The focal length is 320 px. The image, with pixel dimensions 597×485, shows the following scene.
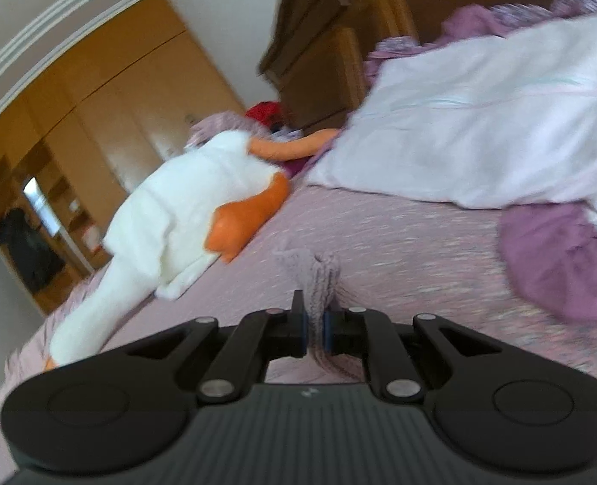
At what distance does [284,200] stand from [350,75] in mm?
497

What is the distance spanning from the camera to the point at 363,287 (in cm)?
25.8

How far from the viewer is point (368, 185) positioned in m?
0.425

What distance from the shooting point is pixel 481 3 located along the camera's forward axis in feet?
1.296

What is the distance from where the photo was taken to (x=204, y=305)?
1.513 ft

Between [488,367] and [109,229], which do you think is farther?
[109,229]

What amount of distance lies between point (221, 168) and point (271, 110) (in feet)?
3.760

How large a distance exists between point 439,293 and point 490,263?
41 mm

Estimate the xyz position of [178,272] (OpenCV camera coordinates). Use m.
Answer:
(-0.274, 0.072, 0.696)

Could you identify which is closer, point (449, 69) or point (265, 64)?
point (449, 69)

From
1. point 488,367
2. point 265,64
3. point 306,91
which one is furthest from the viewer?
point 265,64

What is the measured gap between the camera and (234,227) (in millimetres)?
574

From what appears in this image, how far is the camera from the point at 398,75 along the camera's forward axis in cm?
59.0

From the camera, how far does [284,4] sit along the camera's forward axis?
102.5 cm

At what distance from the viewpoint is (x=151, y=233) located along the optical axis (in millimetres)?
678

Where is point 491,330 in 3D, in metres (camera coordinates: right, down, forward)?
(0.102, 0.049, 0.143)

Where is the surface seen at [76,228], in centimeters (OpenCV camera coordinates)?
(-225.1, -10.1, 267.4)

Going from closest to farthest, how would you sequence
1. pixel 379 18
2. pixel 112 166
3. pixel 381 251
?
pixel 381 251
pixel 379 18
pixel 112 166

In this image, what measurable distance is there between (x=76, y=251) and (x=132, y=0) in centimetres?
253.2

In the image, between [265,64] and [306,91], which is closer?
[306,91]

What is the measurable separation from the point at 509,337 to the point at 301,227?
36.9 cm

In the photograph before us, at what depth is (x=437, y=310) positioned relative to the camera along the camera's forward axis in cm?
18.3

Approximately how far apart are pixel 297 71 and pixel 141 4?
226.2 centimetres
